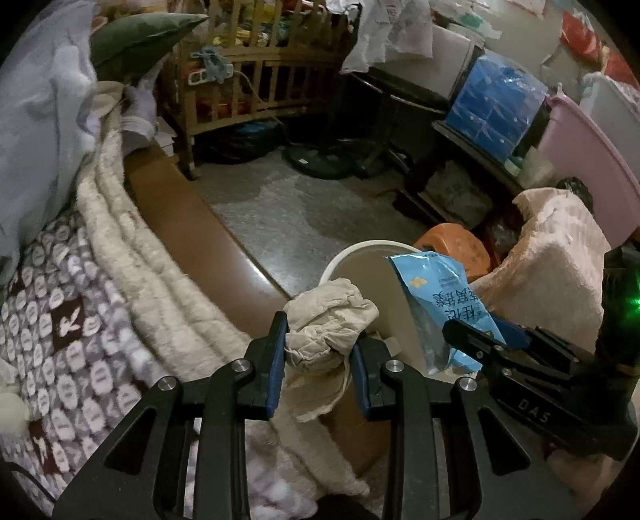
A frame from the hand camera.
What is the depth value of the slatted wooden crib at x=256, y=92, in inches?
32.3 in
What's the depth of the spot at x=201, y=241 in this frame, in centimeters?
21.6 cm
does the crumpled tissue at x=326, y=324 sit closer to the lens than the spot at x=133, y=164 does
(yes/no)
yes
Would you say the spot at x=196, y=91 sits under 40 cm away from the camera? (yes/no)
no
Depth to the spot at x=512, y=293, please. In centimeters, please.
38.3 cm
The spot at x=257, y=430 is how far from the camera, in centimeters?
11.7 cm
